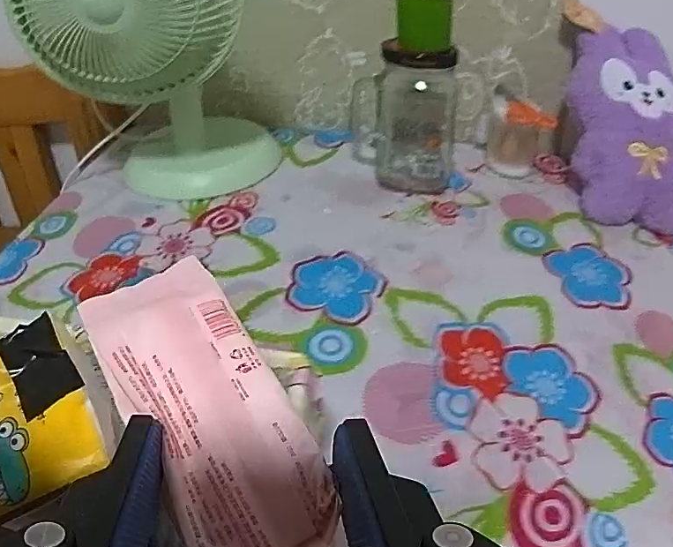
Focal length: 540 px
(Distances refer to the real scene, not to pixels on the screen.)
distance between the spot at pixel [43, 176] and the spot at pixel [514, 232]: 644 mm.
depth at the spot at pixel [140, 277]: 419 mm.
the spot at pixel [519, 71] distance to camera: 569 mm.
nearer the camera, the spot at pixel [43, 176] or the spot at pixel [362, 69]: The spot at pixel [362, 69].
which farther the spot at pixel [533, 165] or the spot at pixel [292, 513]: The spot at pixel [533, 165].
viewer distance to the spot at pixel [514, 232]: 476 mm.
